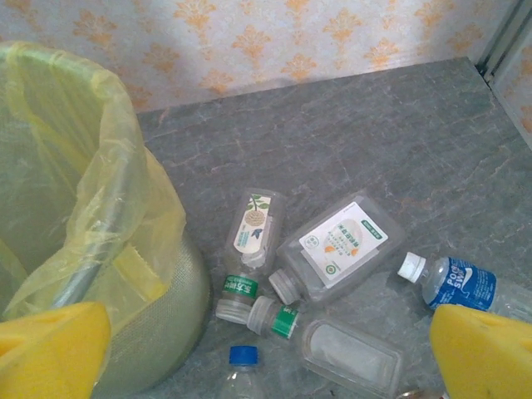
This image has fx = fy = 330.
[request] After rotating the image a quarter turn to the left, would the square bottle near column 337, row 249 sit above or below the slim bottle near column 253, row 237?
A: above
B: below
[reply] A
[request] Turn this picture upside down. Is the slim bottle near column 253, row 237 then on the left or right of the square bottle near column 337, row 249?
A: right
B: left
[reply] A
